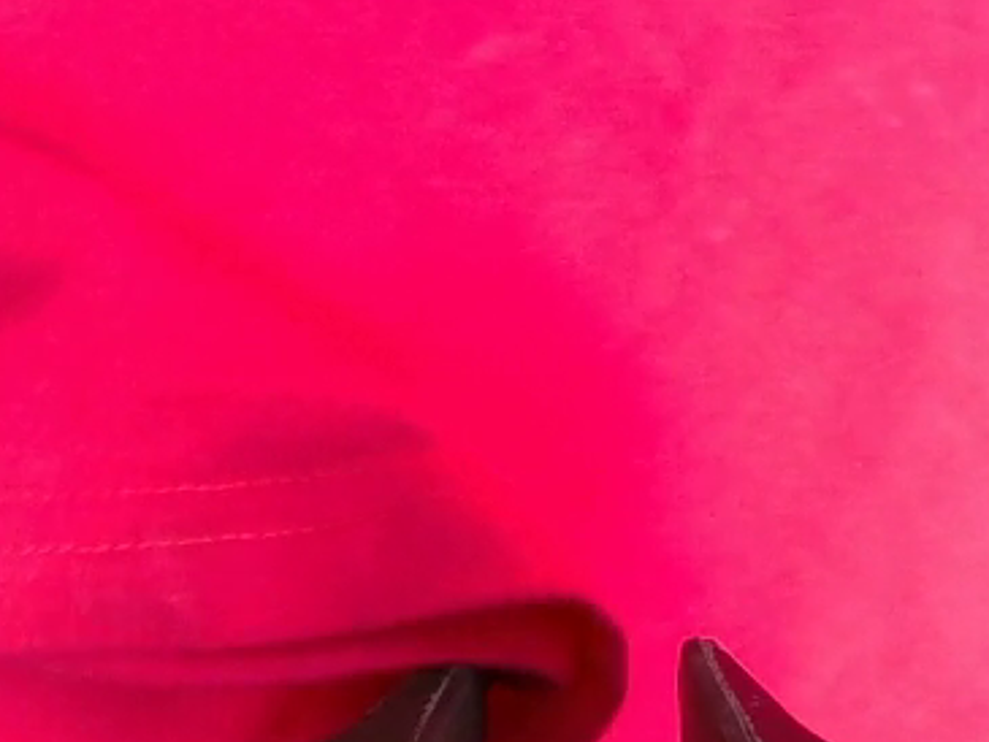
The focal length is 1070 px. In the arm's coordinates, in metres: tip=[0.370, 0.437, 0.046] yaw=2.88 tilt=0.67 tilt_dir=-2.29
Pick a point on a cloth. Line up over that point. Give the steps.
Cloth: pixel (264, 288)
Where the gripper would land: (530, 604)
Offset right in the image ≈ -0.037 m
Offset up in the image ≈ 0.050 m
Image right, in the arm's axes = (cos(yaw), sin(yaw)) = (cos(2.88), sin(2.88)) = (-0.966, 0.259)
Image up, in the arm's axes = (-sin(yaw), cos(yaw)) = (-0.259, -0.966)
Move = offset right × image right + offset up × image up = -0.037 × (-0.966, 0.259) + 0.050 × (-0.259, -0.966) = (0.023, -0.058) m
New position = tip + move = (0.370, 0.437) + (0.023, -0.058) = (0.393, 0.379) m
Distance to move = √(0.023² + (-0.058)²) = 0.062 m
Already lined up (within 0.02 m)? 0.062 ≥ 0.02, so no
